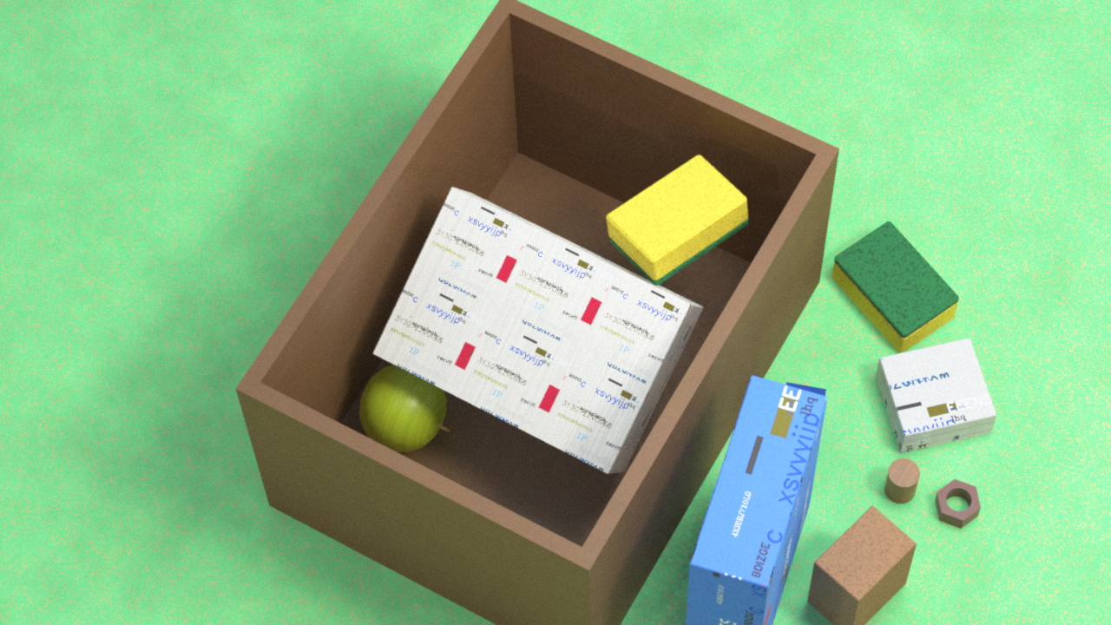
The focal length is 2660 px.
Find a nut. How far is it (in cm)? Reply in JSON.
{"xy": [963, 493], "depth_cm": 215.2}
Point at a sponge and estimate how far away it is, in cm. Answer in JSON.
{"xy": [895, 286], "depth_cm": 221.1}
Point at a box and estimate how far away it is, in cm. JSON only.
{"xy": [537, 331], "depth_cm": 207.8}
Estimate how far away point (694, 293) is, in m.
2.248
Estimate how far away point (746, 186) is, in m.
2.155
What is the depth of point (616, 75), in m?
2.117
